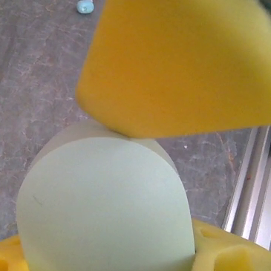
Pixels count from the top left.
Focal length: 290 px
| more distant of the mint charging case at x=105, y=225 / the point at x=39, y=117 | the point at x=39, y=117 |
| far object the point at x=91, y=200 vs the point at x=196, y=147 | the point at x=196, y=147 |
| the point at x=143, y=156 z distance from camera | 63 mm |
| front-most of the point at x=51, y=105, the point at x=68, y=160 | the point at x=68, y=160 |
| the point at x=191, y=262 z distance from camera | 70 mm |
